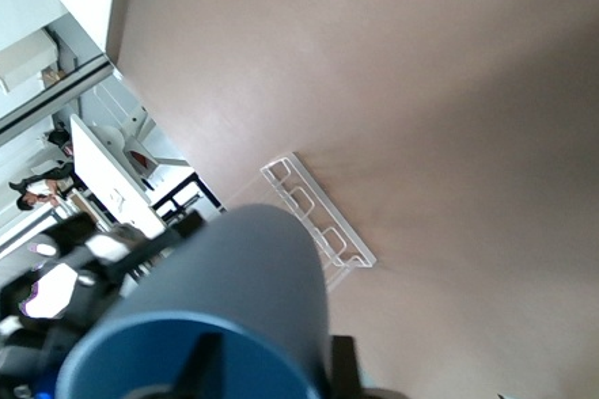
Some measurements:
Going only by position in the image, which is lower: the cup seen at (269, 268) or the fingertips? The fingertips.
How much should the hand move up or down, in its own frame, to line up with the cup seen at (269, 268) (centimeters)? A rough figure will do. Up: 3 cm.
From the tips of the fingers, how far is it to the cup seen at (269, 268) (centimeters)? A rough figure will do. 3 cm.
